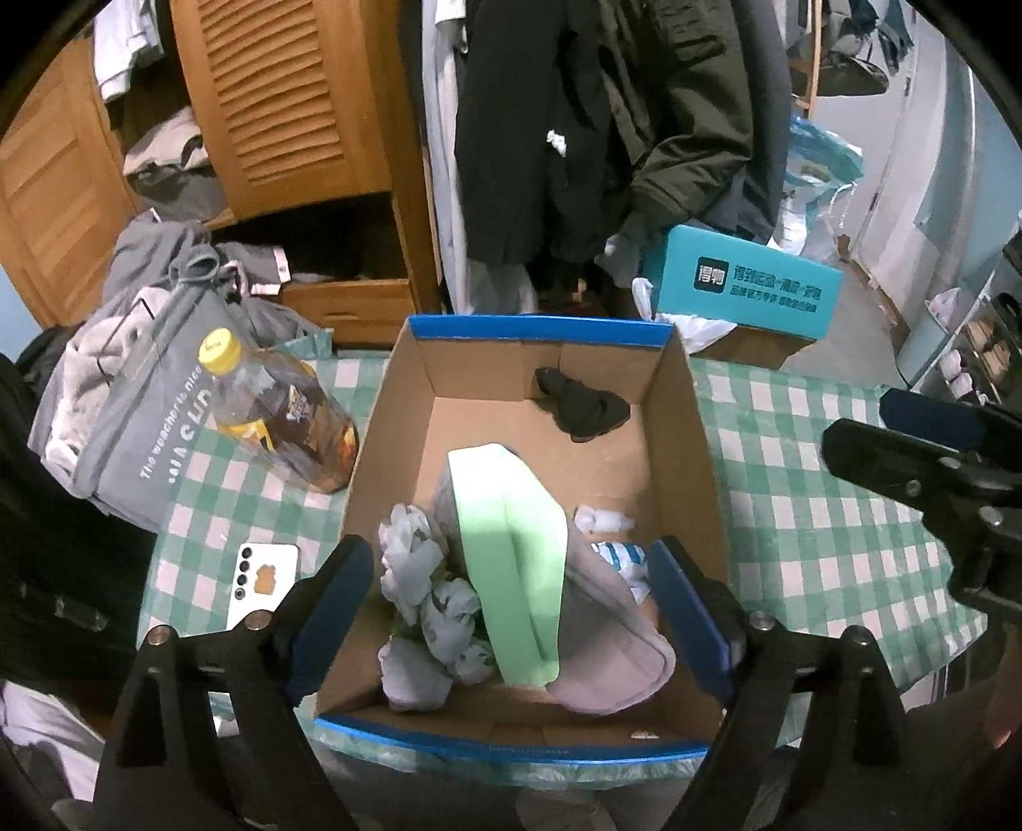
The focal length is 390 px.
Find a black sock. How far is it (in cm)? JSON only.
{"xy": [579, 403], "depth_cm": 33.5}
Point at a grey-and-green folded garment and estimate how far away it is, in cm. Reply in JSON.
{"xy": [511, 544], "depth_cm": 24.0}
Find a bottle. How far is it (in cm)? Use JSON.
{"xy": [282, 416], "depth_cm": 24.4}
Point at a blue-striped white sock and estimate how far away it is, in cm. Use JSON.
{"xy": [623, 557], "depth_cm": 25.6}
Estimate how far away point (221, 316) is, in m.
0.427
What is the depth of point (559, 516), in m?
0.254
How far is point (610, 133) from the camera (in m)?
0.425
